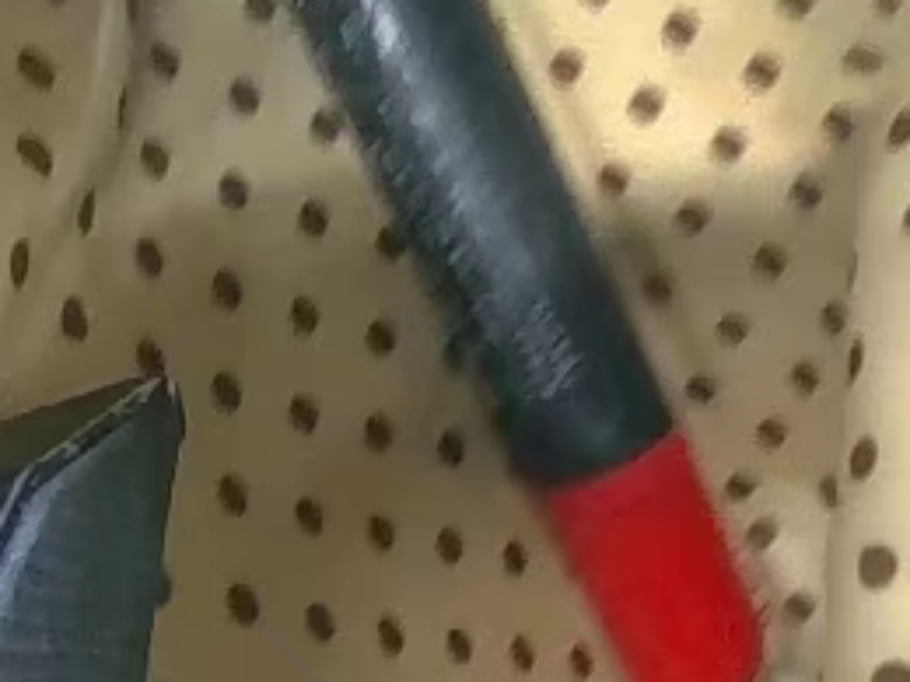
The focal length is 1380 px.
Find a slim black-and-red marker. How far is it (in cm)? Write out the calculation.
Pixel: (453, 208)
Edge pixels: (385, 198), (545, 127)
Size in the image = √((545 - 385)² + (198 - 127)²) = 175 px
Physical size ≈ 1.7 cm
Distance from the camera = focal length × physical size / size in the image = 1380 × 1.7 / 175 = 13.4 cm
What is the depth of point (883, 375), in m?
0.124
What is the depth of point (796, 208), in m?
0.136
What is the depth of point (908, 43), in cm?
12.5
